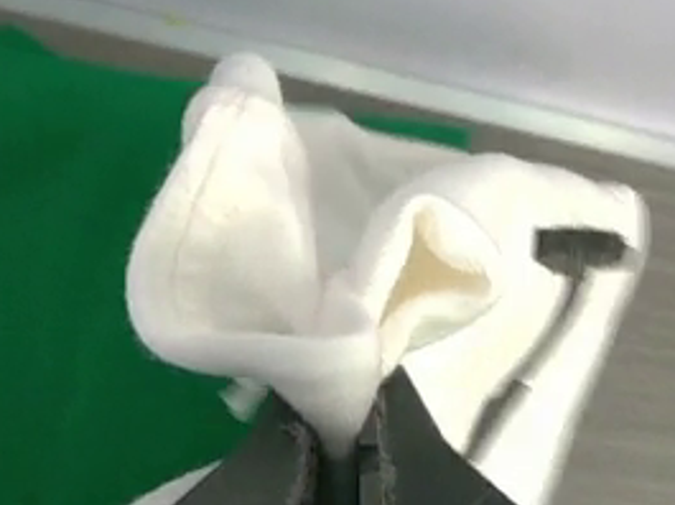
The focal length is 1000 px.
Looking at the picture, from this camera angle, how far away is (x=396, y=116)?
0.380 metres

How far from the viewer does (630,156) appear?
404mm

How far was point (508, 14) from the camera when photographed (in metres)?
0.326

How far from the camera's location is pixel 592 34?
0.333m

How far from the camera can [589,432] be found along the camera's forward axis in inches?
14.82

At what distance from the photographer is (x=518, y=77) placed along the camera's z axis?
377 millimetres

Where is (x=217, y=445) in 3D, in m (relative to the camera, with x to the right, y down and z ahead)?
(-0.039, 0.063, 0.330)

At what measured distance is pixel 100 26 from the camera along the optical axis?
14.17 inches

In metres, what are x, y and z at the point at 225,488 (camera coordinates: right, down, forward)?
(-0.010, 0.022, 0.094)

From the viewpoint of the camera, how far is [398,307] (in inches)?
5.74

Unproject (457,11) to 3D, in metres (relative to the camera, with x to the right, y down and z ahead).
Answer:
(0.040, -0.080, 0.332)

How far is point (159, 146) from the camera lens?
34.4 cm

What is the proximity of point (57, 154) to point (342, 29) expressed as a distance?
0.355 feet
